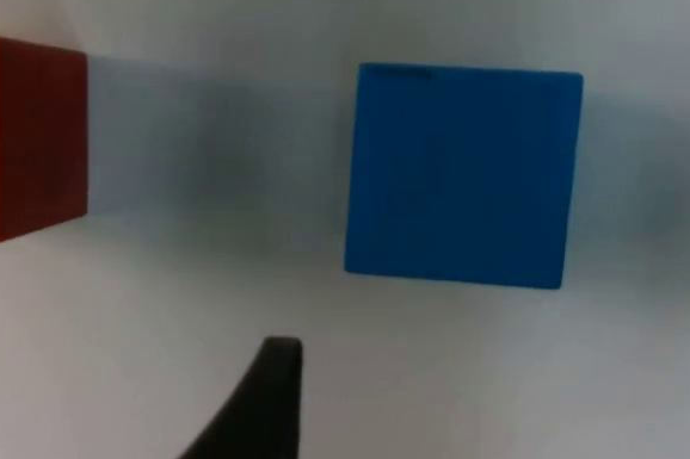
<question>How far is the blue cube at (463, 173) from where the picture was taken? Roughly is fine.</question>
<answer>0.16 meters</answer>
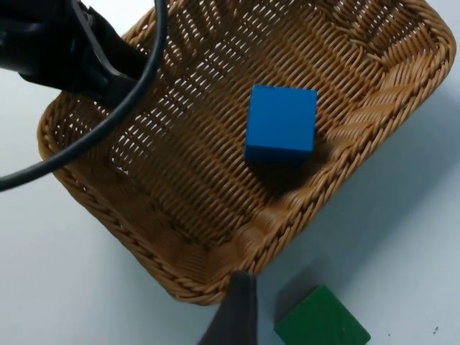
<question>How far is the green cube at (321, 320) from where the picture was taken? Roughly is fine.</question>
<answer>0.31 meters</answer>
